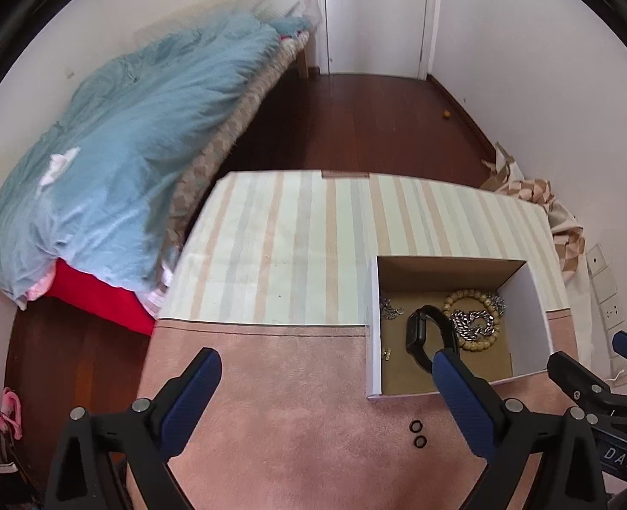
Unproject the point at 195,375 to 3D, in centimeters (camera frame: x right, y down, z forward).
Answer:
(-4.5, 4.4, 8.3)

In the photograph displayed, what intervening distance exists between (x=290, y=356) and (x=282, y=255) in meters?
0.123

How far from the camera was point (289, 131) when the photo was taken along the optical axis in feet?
4.297

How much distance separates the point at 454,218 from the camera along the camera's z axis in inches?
13.14

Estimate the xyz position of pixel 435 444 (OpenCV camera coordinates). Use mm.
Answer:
(118, 182, 185)

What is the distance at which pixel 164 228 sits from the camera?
360mm

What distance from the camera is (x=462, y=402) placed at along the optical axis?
71 millimetres

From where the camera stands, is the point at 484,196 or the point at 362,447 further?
the point at 484,196

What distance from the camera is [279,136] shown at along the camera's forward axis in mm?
1289

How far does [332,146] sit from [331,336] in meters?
1.123

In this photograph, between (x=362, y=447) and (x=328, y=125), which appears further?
(x=328, y=125)

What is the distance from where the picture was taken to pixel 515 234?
1.027 feet

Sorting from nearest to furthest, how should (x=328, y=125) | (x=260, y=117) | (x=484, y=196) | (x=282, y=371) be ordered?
(x=282, y=371) < (x=484, y=196) < (x=328, y=125) < (x=260, y=117)

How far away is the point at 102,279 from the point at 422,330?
41.9cm

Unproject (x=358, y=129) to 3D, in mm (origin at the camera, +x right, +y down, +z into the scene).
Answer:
(235, -676, 1281)

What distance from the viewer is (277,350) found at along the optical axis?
0.838ft

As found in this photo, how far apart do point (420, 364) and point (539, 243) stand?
294 mm

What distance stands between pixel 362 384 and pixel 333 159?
1.067m

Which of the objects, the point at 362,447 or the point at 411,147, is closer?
the point at 362,447

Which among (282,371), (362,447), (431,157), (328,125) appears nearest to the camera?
(362,447)

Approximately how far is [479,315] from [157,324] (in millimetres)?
388

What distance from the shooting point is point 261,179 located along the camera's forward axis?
0.404 m

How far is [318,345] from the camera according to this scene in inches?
10.04
